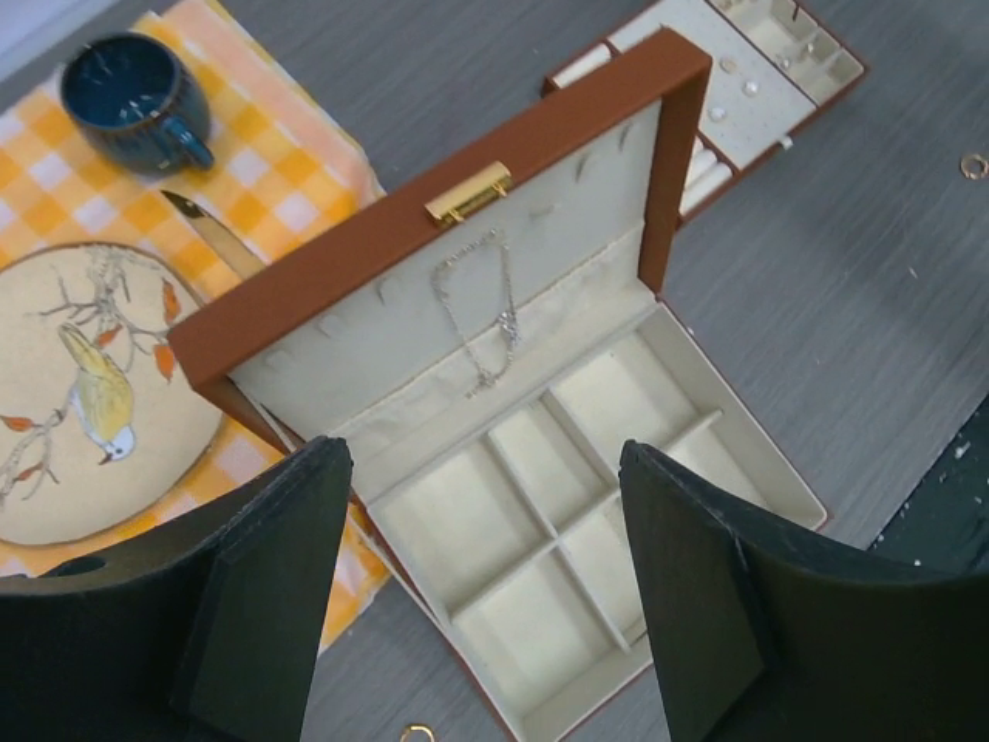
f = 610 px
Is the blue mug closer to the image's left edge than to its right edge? yes
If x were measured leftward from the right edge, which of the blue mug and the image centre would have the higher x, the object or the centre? the object
